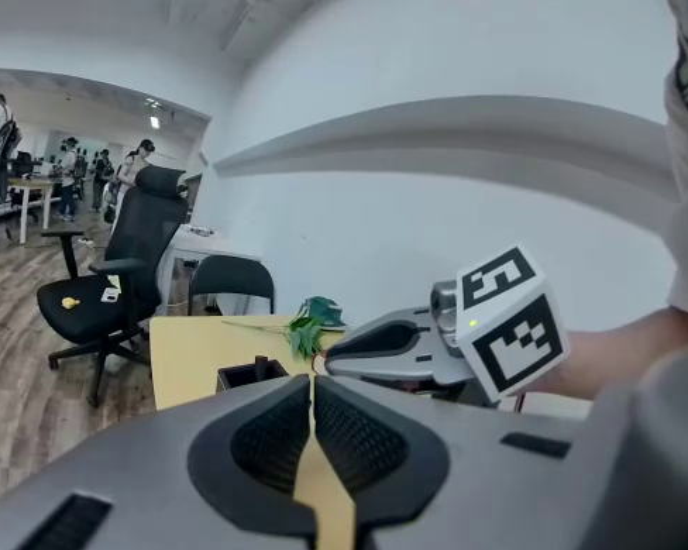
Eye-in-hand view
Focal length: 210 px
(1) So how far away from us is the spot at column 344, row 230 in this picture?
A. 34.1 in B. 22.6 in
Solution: A.
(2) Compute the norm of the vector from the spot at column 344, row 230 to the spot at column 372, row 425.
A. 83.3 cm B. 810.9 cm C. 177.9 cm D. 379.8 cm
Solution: A.
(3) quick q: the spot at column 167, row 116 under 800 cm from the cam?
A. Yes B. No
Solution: A.
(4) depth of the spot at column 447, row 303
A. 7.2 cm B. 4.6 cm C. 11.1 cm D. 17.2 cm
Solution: D.
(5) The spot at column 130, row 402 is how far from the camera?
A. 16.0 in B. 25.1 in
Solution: B.
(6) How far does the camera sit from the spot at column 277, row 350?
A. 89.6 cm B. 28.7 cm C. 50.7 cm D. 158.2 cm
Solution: C.
